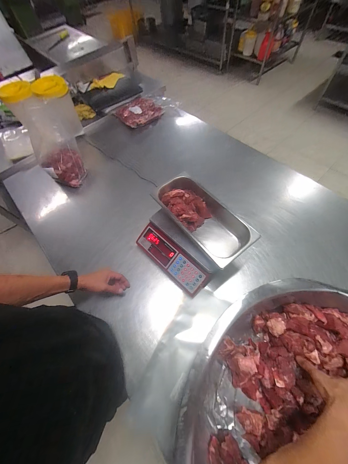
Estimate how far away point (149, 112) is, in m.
1.149
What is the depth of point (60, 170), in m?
0.842
